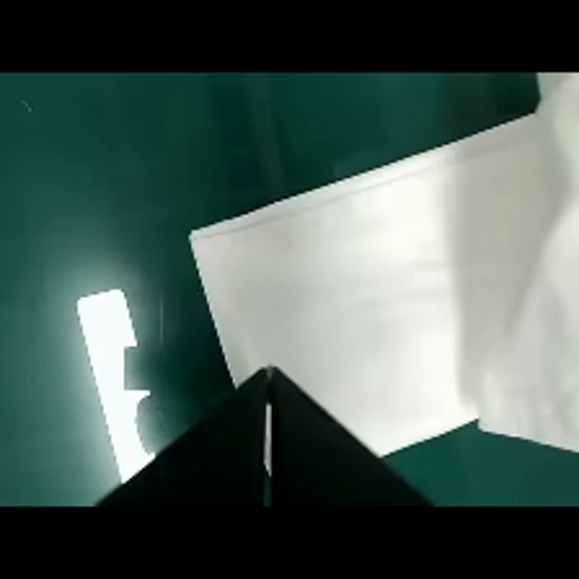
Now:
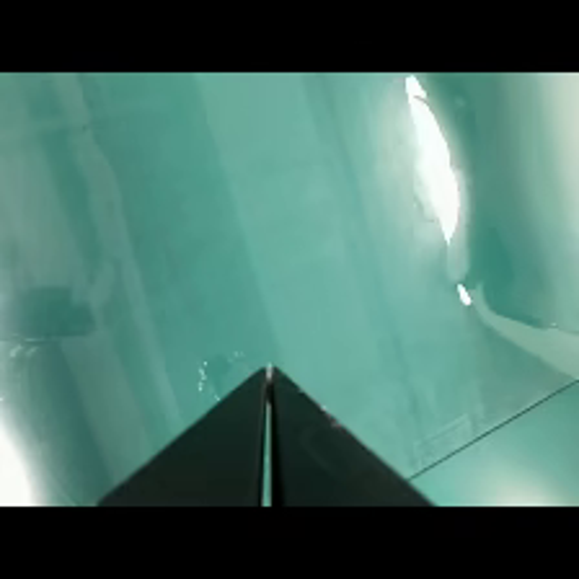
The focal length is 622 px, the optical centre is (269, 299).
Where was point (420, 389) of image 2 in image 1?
out of view
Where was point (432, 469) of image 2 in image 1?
out of view
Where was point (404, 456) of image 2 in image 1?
out of view
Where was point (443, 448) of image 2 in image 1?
out of view
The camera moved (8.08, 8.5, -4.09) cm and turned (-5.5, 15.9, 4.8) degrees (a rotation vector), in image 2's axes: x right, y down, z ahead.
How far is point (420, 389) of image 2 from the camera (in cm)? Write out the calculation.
Match in image 1: out of view, so can't triangulate
Estimated depth ≈ 53.5 cm
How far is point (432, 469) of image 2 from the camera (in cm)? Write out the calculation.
Match in image 1: out of view, so can't triangulate
Estimated depth ≈ 53.9 cm
